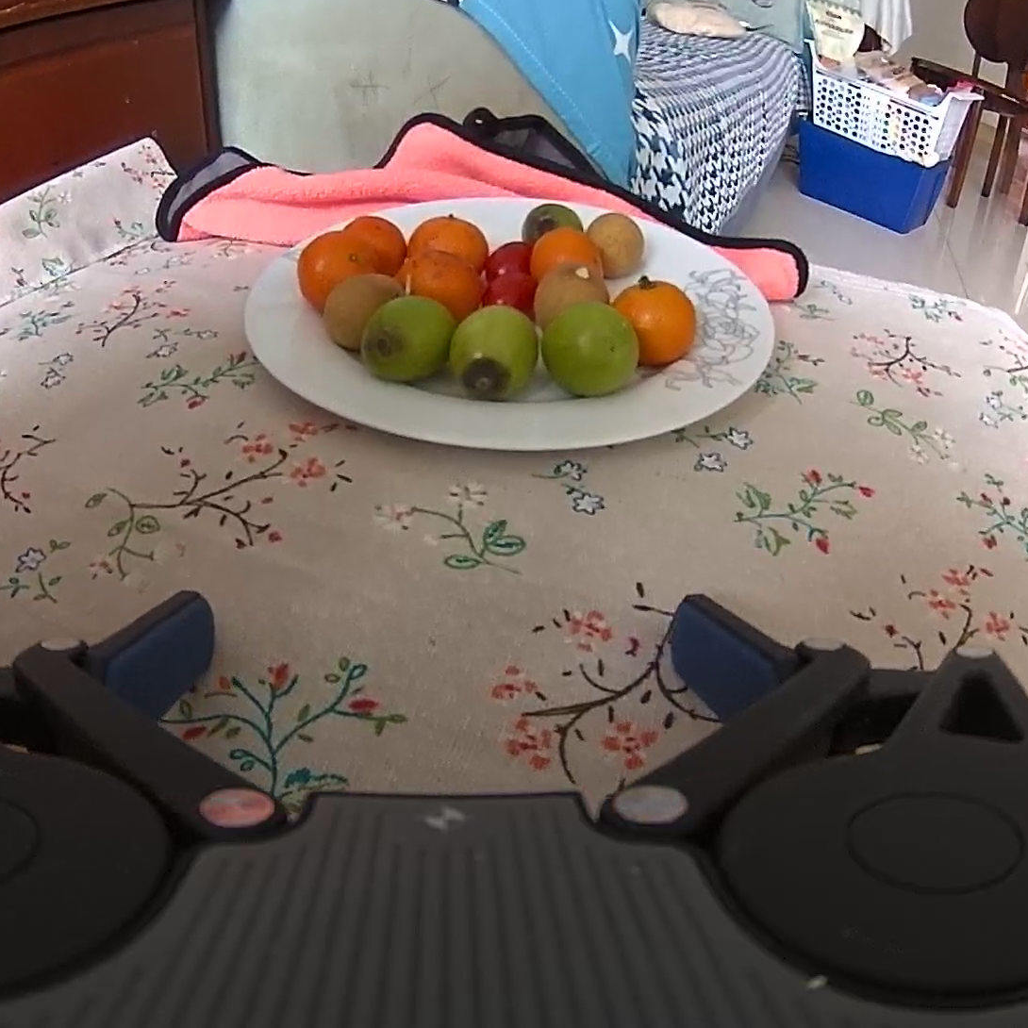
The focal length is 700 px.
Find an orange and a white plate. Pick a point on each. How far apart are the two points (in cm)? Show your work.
Orange: at (664, 319), depth ≈ 22.4 cm
White plate: at (287, 336), depth ≈ 24.6 cm
Gap in the image plane ≈ 13.0 cm
Depth gap = 24.6 - 22.4 = 2.2 cm
Straight-line distance = sqrt(gap in the image plane^2 + depth gap^2) = sqrt(13.0^2 + 2.2^2) = 13.2 cm
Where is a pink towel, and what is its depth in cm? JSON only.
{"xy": [260, 204], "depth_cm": 35.9}
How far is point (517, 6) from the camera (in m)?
0.353
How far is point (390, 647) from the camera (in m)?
0.152
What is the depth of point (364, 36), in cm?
41.1
